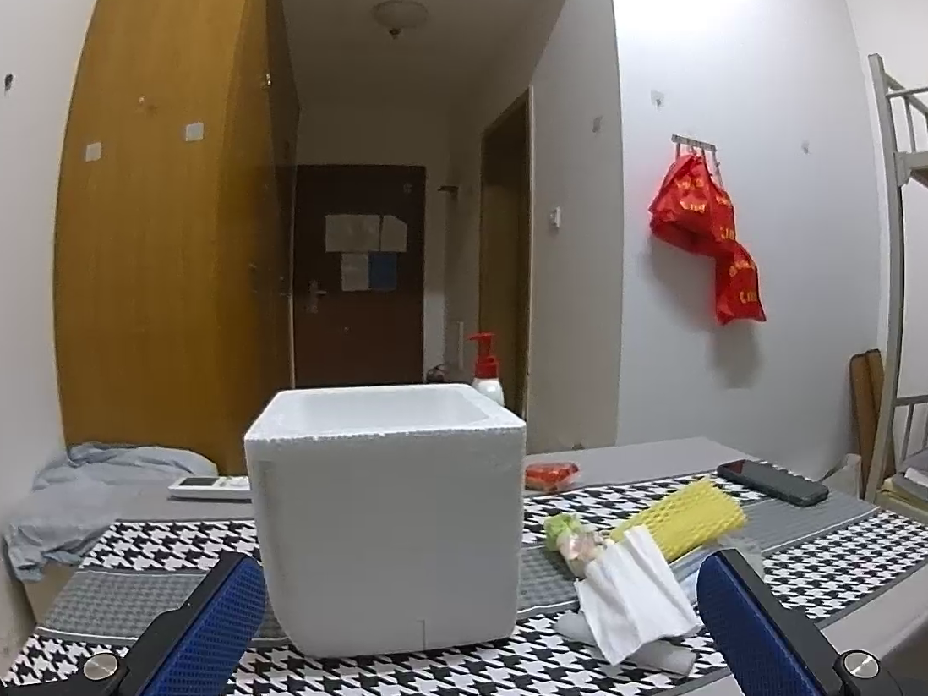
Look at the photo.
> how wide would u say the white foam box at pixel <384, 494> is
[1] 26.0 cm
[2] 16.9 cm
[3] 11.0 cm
2
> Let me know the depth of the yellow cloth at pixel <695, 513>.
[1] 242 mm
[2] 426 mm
2
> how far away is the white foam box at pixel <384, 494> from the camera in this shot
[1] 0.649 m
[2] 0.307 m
2
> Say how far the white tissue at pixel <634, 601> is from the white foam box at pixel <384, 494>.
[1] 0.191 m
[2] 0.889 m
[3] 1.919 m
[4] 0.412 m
1
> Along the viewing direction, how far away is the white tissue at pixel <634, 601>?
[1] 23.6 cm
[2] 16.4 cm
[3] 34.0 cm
3
